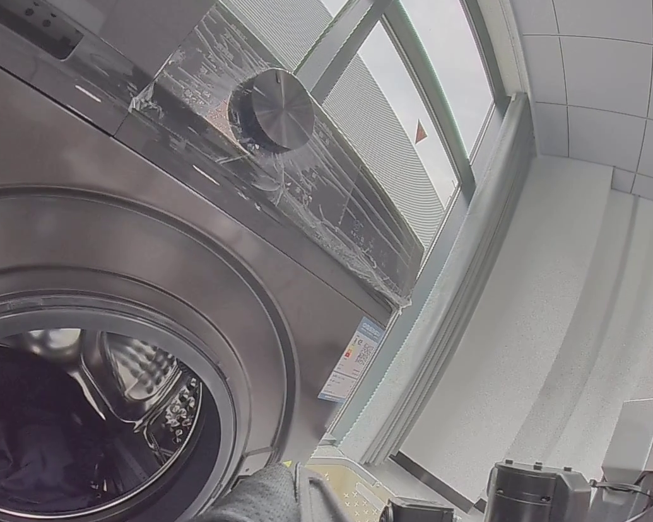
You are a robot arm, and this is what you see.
How far is the spot at pixel (126, 413) from where the picture was taken in centimetres? Format: JSON Answer: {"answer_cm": 49}
Quick one: the spot at pixel (64, 117) nearer the lens than the spot at pixel (523, 230)? Format: JSON Answer: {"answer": true}
Which of the spot at pixel (564, 355) or the spot at pixel (411, 30) is the shorter distance from the camera? Format: JSON Answer: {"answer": "spot at pixel (411, 30)"}
how far away is the spot at pixel (428, 324) from the camera in this shot
Use centimetres. Format: JSON Answer: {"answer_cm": 189}
What is the depth value of the spot at pixel (45, 73) in centimetres? Format: JSON Answer: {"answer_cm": 12}
